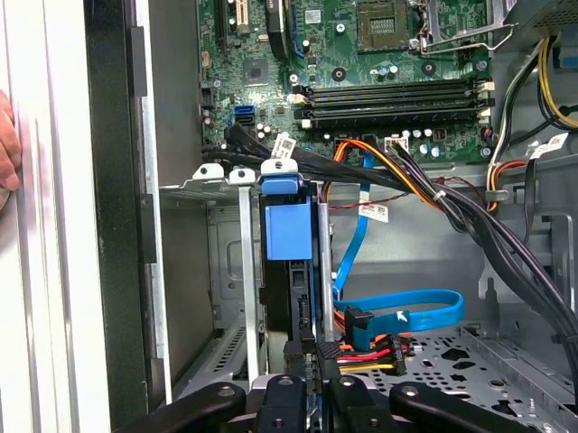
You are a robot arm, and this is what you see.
the point at [551, 36] camera range: 281 mm
straight-line distance the point at [23, 332] to the point at [479, 364]: 410 mm
distance camera to the point at [534, 81]: 297 mm
